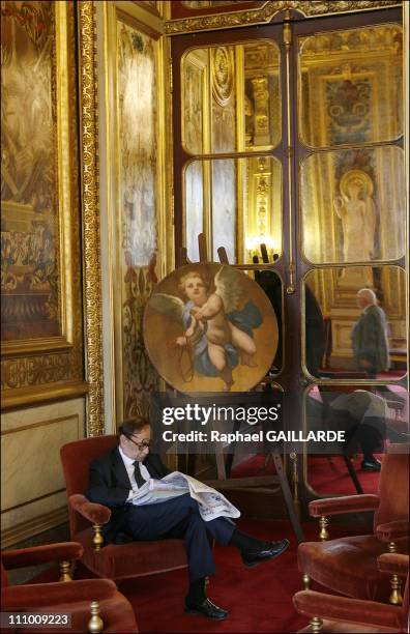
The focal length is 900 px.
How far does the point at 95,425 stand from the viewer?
5258 mm

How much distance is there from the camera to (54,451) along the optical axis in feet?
16.2

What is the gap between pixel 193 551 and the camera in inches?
169

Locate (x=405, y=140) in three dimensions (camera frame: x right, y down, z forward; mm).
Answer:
(1089, -960, 4910)

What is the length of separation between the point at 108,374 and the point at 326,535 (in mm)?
1717

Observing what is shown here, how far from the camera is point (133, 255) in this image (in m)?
5.54

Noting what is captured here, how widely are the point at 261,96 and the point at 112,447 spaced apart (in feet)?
7.95

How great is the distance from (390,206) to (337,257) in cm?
44

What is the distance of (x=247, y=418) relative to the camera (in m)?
5.46

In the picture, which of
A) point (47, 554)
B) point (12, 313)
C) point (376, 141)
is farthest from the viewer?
point (376, 141)

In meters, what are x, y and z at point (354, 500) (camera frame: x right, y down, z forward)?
(0.71, 0.88, 4.30)

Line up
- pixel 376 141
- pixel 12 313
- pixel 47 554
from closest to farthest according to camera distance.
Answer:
pixel 47 554 < pixel 12 313 < pixel 376 141

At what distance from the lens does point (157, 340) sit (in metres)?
5.14

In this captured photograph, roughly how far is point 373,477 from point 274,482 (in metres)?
0.70

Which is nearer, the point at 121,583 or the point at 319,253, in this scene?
the point at 121,583

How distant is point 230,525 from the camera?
14.6 feet

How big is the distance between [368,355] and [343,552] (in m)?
1.75

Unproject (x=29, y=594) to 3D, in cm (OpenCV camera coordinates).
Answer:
(-63, 99, 322)

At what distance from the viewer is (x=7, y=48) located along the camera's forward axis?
4.56 meters

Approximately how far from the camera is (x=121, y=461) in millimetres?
4570

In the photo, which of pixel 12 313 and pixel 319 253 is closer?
pixel 12 313

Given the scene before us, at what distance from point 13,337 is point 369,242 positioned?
2.24 m
